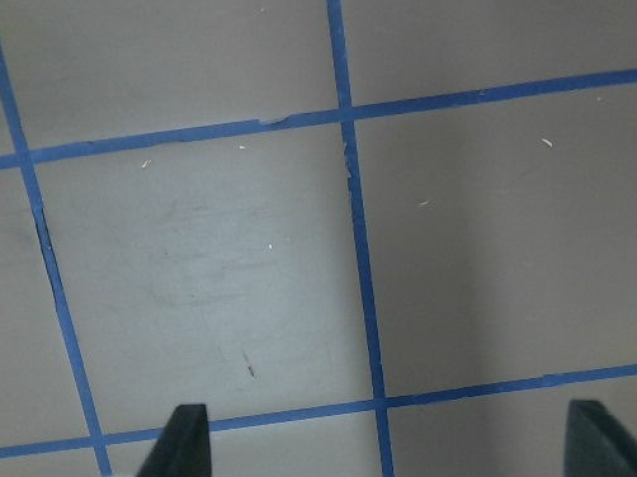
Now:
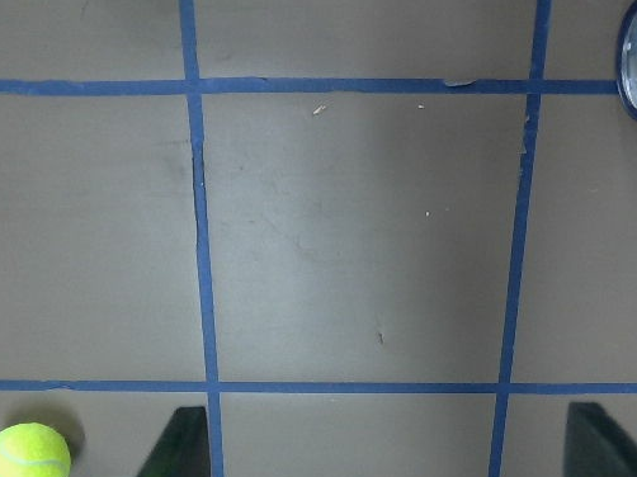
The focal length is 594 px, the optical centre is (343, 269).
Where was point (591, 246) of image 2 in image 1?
[434, 256]
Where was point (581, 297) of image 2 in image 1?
[436, 306]
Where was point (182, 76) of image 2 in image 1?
[12, 151]
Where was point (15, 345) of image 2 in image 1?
out of view
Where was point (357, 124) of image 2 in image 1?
[185, 172]
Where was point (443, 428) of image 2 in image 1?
[330, 451]
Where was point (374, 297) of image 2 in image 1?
[236, 333]
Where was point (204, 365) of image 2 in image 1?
[85, 421]
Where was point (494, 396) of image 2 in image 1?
[373, 413]
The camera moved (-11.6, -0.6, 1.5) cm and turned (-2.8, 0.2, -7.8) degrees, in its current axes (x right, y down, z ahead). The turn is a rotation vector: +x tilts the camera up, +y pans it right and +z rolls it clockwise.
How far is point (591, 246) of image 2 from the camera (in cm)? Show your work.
Match in image 1: (434, 256)
Lens distortion: small
Corrected for the turn = (434, 256) rotated by (2.8, -0.2, 7.8) degrees = (435, 239)
Shift in x = 435 - 591 = -156 px
Pixels from centre = 435 - 343 = 92 px
Depth = (focal length * move right - pixels from centre * move ahead) / shift = (594 * (-11.6) - 92 * 1.5) / (-156) = (-6890.4 - 138) / (-156) = -7028.4 / (-156) = 45.1 cm
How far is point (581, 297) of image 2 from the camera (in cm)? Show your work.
Match in image 1: (436, 306)
Lens distortion: small
Corrected for the turn = (436, 306) rotated by (2.8, -0.2, 7.8) degrees = (430, 289)
Shift in x = 430 - 581 = -151 px
Pixels from centre = 430 - 343 = 87 px
Depth = (focal length * move right - pixels from centre * move ahead) / shift = (594 * (-11.6) - 87 * 1.5) / (-151) = (-6890.4 - 130.5) / (-151) = -7020.9 / (-151) = 46.5 cm
